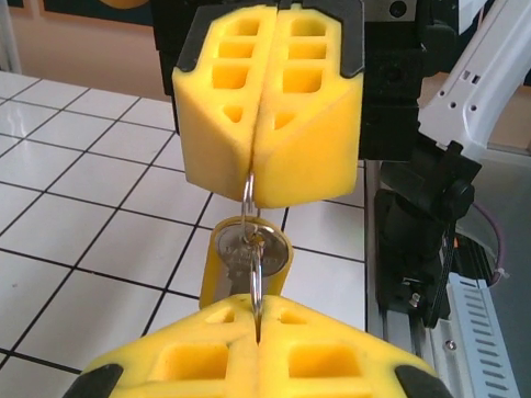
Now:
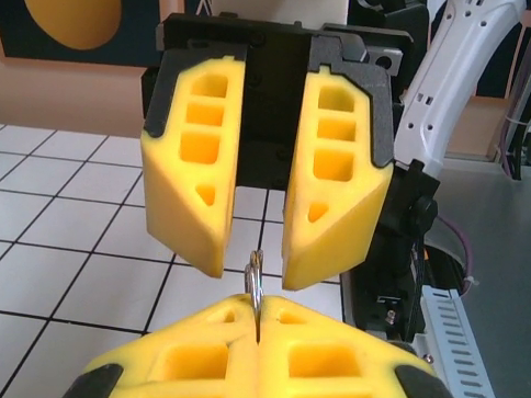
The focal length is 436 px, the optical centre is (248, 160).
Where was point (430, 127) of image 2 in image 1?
[474, 108]
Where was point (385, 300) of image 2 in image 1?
[410, 283]
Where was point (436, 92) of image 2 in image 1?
[484, 70]
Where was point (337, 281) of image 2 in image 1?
[360, 259]
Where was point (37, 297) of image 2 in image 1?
[64, 246]
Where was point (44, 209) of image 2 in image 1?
[74, 163]
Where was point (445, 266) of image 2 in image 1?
[477, 258]
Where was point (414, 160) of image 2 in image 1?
[452, 142]
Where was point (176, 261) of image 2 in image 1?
[200, 224]
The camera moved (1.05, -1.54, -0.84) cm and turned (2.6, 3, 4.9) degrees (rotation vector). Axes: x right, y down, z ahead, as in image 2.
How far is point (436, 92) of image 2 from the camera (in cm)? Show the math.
Match in image 1: (484, 70)
Lens distortion: small
With the camera's turn undone = (484, 70) rotated by (-2.6, -3, -4.9) degrees = (446, 74)
Parallax in y = 74 - 92 = -18 px
Pixels from centre = 74 - 160 = -86 px
Depth = (focal length · move down - pixels from centre · move ahead) / parallax = (436 · (-1.54) - (-86) · (-0.84)) / (-18) = (-671.44 - 72.24) / (-18) = -743.68 / (-18) = 41.3 cm
